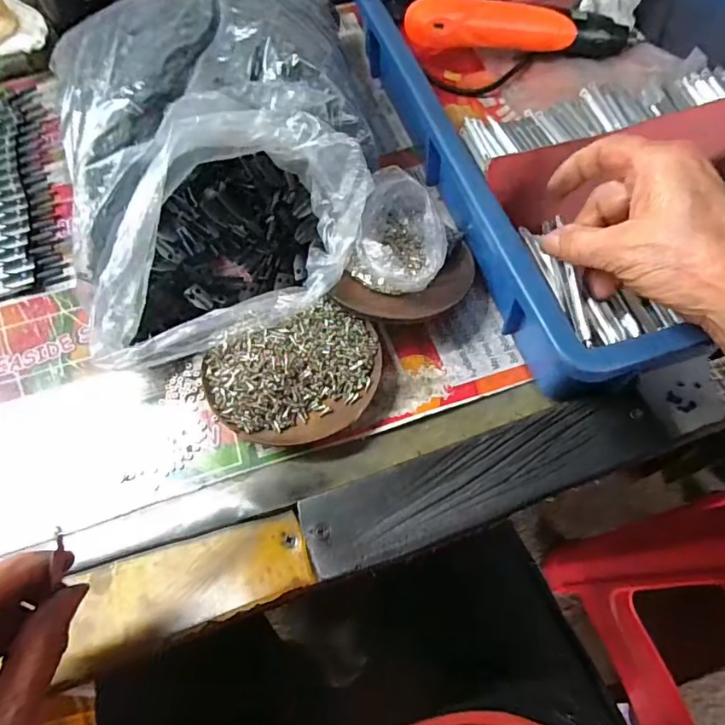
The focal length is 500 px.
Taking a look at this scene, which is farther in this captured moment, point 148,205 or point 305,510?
point 148,205

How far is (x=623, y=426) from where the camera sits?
0.30 metres

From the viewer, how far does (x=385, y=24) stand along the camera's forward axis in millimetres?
404

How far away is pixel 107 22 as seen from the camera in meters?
0.38

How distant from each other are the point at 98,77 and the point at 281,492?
31.7 centimetres

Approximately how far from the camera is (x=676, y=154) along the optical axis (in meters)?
0.24

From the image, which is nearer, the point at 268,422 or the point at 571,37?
the point at 268,422

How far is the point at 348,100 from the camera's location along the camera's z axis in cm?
36.0

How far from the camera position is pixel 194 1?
1.264 feet

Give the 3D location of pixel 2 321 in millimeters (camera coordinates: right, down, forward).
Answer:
(-264, -28, 373)

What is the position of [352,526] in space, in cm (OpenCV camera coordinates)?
(-0.5, 9.7, 28.1)

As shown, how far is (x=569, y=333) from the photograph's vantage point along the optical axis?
0.27m

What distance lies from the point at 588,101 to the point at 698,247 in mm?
231

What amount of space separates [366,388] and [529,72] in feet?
1.20

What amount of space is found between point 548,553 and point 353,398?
2.387ft

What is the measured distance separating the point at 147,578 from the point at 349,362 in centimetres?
17.3

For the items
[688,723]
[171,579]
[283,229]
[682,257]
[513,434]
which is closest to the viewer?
[682,257]

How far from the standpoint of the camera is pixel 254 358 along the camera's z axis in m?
0.32

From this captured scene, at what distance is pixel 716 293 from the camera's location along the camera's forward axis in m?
0.22

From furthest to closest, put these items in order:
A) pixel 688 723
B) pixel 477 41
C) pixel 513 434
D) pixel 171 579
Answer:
pixel 688 723 → pixel 477 41 → pixel 513 434 → pixel 171 579

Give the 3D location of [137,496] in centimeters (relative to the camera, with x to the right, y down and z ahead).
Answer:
(-13.8, 8.5, 30.3)

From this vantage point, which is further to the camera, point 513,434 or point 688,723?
point 688,723

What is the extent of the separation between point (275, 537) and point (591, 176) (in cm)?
27.8
